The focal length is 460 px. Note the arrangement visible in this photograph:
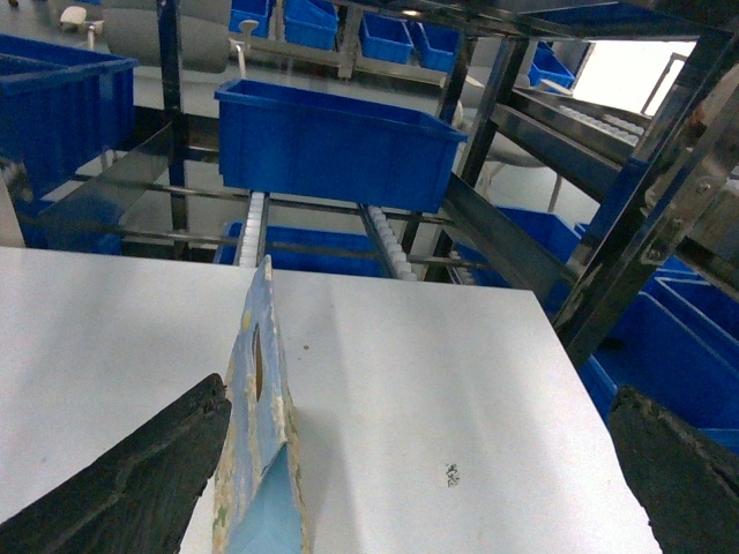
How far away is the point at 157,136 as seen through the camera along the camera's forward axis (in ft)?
3.083

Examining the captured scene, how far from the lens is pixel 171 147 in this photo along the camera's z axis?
3.529 feet

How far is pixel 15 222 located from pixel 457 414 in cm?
46.1

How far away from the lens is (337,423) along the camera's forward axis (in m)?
0.378

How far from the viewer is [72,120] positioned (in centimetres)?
75.6

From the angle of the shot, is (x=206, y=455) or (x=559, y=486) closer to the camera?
(x=206, y=455)

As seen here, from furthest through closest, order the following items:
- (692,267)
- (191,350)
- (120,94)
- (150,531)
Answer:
(120,94)
(692,267)
(191,350)
(150,531)

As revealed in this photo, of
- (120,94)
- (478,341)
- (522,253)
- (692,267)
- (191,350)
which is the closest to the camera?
(191,350)

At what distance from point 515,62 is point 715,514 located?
1.142 meters

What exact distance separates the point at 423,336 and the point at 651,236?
1.116 feet

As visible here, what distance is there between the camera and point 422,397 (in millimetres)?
418

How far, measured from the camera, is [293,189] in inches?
35.78

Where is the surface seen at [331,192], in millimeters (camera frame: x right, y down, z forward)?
(-98, -190, 926)

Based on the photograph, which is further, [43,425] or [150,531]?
[43,425]

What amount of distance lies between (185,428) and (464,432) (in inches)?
13.75

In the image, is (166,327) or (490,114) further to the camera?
(490,114)

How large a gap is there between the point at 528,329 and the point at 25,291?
0.504 metres

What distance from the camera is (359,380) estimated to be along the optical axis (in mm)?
417

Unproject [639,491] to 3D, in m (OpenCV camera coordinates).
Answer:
(0.054, 0.043, 0.096)

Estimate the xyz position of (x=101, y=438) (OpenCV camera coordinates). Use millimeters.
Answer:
(-202, 110, 331)

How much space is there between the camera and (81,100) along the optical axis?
2.574 ft

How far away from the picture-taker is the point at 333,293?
0.498 m

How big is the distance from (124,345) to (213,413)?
36.0 centimetres
